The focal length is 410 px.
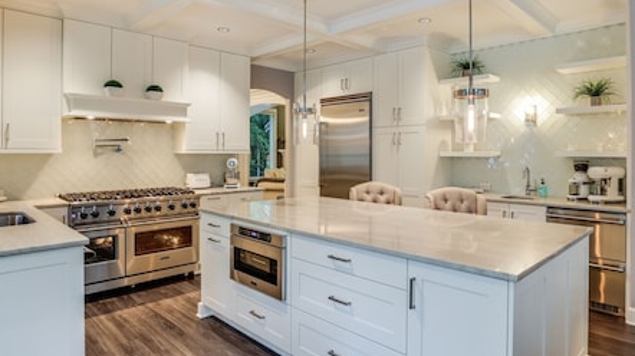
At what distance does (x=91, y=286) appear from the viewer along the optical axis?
388cm

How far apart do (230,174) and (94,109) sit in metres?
1.82

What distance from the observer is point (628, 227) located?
324 centimetres

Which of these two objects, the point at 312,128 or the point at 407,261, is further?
the point at 312,128

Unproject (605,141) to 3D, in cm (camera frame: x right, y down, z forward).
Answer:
(282, -36, 391)

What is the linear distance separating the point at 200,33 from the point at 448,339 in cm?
415

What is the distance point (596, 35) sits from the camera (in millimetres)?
3933

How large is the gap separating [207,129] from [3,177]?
1987 millimetres

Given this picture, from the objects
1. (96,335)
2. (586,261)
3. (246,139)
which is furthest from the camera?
(246,139)

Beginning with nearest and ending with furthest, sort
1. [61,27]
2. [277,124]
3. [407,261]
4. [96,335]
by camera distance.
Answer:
[407,261], [96,335], [61,27], [277,124]

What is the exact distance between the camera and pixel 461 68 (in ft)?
15.9

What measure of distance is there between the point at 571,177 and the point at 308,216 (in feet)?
9.50

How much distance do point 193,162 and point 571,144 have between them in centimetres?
431

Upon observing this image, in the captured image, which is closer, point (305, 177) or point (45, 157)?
point (45, 157)

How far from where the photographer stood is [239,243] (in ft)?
9.60

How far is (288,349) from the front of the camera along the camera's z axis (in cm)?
259

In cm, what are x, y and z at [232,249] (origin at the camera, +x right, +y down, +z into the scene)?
(-61, 50, 302)

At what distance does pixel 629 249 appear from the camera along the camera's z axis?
10.6 ft

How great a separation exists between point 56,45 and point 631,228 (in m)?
5.29

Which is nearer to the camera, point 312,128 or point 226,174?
point 312,128

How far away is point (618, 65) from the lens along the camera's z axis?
3.68m

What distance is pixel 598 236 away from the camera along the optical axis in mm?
3419

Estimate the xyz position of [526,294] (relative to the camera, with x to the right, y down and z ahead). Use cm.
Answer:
(85, 47, 166)
